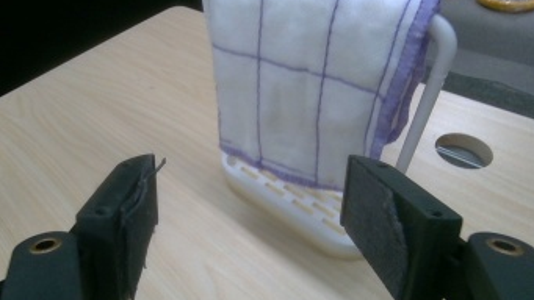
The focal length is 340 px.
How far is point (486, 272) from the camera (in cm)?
5.7
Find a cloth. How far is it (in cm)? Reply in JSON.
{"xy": [320, 33], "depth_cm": 17.8}
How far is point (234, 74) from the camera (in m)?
0.228
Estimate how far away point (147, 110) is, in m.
0.451
